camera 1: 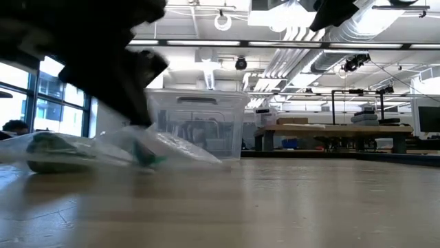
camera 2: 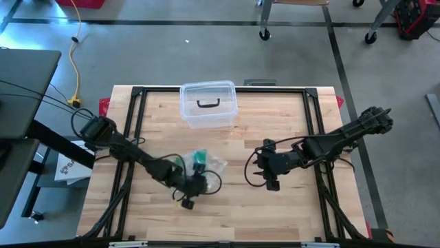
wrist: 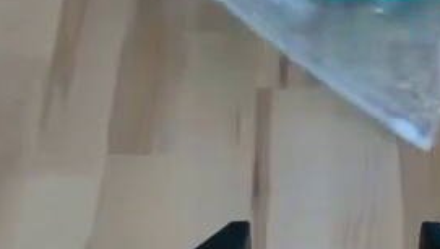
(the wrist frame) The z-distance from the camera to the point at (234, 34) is 0.352 m.
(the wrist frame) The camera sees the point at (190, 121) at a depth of 0.329 m.
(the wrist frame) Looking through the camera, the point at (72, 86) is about 0.349 m away.
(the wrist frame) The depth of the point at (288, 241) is 0.291 m.
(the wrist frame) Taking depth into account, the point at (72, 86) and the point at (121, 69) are 0.032 m apart.
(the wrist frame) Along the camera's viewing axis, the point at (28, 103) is 0.347 m out.
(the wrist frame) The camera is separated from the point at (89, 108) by 0.341 m.
